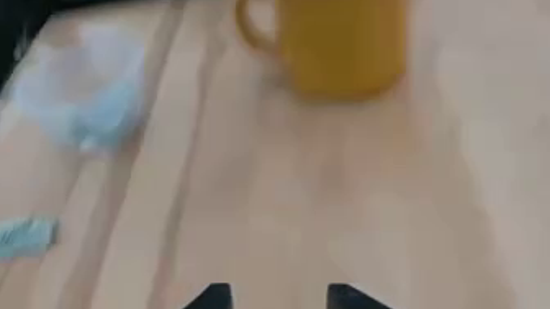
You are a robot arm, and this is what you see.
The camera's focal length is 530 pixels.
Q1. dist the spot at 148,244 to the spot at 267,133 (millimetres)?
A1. It comes to 126 millimetres.

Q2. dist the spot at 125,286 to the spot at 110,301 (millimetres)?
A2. It comes to 13 millimetres.

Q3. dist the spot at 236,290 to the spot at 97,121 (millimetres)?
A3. It comes to 206 millimetres.

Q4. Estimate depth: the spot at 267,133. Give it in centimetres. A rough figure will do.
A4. Depth: 41 centimetres.

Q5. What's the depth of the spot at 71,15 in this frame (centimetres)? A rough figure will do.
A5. I'd estimate 64 centimetres.

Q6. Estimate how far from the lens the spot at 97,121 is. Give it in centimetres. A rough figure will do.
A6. It's roughly 43 centimetres from the lens.

